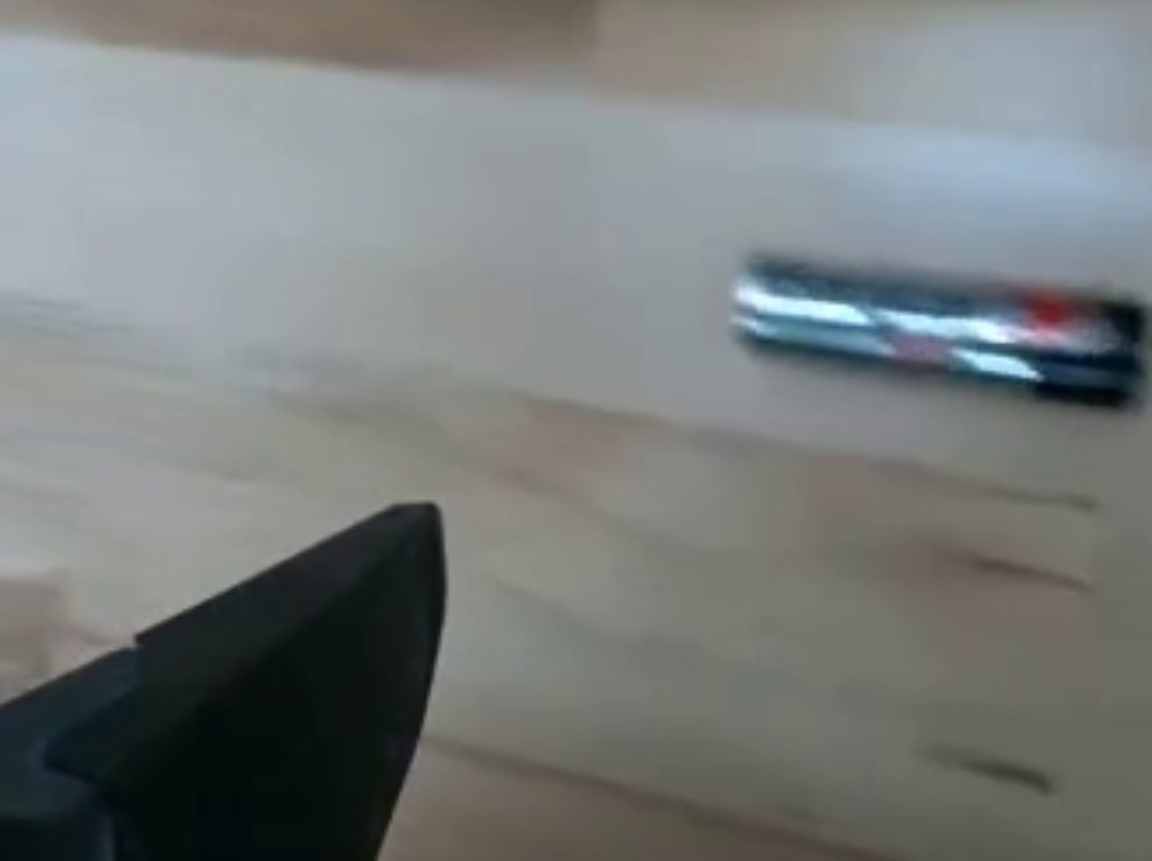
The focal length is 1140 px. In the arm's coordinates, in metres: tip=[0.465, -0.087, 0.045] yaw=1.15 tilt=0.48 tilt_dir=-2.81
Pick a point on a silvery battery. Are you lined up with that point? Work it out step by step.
Silvery battery: pixel (940, 330)
Going straight down, the gripper lands at: (904, 499)
Gap right in the picture ≈ 0.005 m
Gap up in the picture ≈ 0.023 m
Picture right, in the arm's axes = (cos(yaw), sin(yaw)) = (cos(1.15), sin(1.15)) = (0.408, 0.913)
Picture up, in the arm's axes = (-sin(yaw), cos(yaw)) = (-0.913, 0.408)
Move = gap right × picture right + gap up × picture up = 0.005 × (0.408, 0.913) + 0.023 × (-0.913, 0.408) = (-0.019, 0.014) m
Goal = tip + move = (0.465, -0.087) + (-0.019, 0.014) = (0.446, -0.073) m
Length of the move = √((-0.019)² + 0.014²) = 0.024 m
Lined up (within 0.02 m)? 0.024 ≥ 0.02, so no
